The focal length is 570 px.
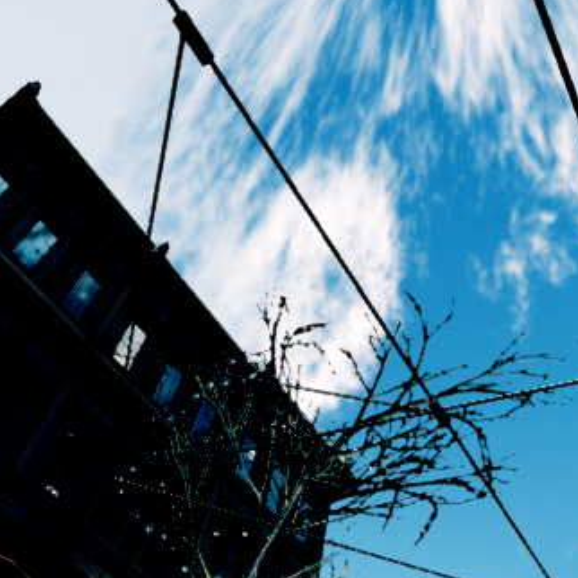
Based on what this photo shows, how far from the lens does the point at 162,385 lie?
48.9 ft

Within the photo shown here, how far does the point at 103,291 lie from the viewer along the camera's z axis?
14096 millimetres

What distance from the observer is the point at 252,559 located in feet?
49.6

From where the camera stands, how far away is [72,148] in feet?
45.4

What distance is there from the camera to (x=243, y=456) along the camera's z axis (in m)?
16.4

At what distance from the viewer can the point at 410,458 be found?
10911 mm
